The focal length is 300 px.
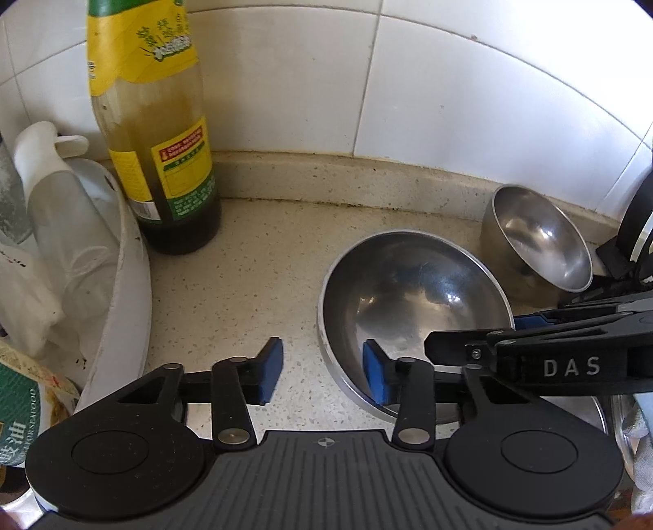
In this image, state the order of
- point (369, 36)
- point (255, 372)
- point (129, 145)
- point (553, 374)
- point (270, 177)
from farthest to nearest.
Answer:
point (270, 177) > point (369, 36) > point (129, 145) > point (255, 372) > point (553, 374)

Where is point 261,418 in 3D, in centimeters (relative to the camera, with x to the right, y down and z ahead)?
(-3.8, 8.6, 16.4)

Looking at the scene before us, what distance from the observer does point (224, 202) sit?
0.854ft

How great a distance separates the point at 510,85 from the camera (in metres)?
0.17

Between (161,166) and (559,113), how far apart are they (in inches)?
12.58

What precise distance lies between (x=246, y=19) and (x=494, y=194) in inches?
8.95

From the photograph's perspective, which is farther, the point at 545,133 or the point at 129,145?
the point at 545,133

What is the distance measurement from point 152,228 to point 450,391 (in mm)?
208

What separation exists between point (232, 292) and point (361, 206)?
14.1 centimetres

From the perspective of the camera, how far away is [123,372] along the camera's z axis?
0.14 meters

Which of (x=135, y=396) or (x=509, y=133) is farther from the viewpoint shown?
(x=509, y=133)

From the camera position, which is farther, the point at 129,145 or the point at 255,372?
the point at 129,145

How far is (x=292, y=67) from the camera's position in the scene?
179 mm

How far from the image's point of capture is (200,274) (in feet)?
0.71

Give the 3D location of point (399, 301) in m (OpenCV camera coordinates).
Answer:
(0.043, 0.016, 0.173)

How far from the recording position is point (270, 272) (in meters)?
0.22

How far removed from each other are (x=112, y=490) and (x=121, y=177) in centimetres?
18.2

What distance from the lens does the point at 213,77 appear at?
0.18 metres

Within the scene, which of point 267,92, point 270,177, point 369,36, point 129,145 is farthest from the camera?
point 270,177

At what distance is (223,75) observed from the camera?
18.0cm

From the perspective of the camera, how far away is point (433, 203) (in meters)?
0.27

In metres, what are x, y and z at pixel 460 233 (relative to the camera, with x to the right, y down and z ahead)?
(0.130, -0.039, 0.271)

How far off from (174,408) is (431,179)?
0.25 metres
